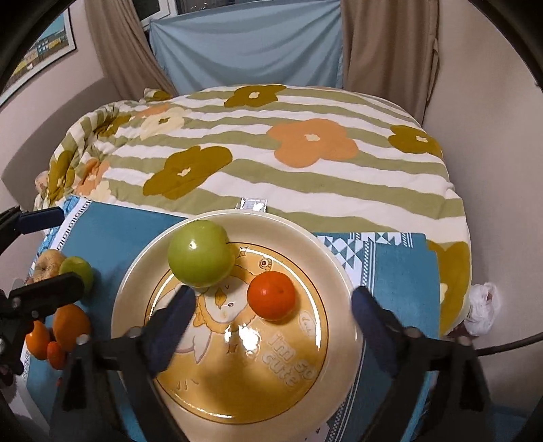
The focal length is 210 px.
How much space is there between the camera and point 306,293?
164 millimetres

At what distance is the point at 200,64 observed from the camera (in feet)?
3.327

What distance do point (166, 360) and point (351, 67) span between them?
1.285m

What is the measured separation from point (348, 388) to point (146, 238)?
0.254m

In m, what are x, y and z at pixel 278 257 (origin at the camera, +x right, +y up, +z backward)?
(0.006, -0.021, -0.183)

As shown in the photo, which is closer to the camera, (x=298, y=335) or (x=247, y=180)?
(x=298, y=335)

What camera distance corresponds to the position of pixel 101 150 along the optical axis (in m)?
0.733

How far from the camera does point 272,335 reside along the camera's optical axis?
0.489 feet

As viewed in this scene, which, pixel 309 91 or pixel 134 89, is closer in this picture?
pixel 309 91

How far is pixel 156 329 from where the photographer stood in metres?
0.068

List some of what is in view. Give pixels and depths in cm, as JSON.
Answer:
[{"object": "plate", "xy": [339, 272], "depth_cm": 14.3}]

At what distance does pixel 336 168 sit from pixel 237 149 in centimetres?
29.5

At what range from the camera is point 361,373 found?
4.93 inches

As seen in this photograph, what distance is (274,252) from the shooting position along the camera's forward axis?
185mm

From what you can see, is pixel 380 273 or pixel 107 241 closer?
pixel 380 273

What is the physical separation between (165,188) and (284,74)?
1.077 metres

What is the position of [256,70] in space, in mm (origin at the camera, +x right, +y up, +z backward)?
(-96, 1042, -1039)

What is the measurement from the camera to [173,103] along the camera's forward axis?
892mm
